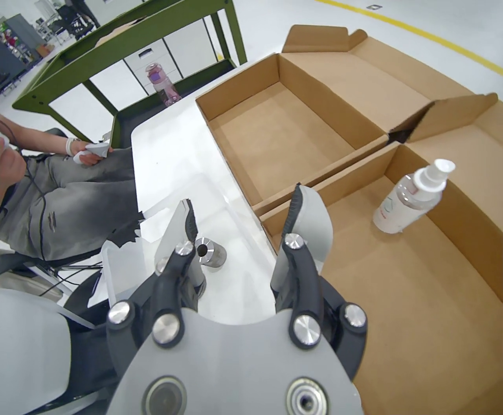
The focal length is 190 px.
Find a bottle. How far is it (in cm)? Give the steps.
Pixel: (409, 196)
Opposite edges: (400, 178), (429, 210)
Apparent size = √((429 − 400)² + (210 − 178)²) = 43 px
Actual size ≈ 4.1 cm
Distance from the camera = focal length × actual size / apparent size = 190 × 4.1 / 43 = 18.1 cm
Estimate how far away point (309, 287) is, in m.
0.070
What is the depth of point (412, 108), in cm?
28.7
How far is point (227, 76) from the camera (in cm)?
53.3
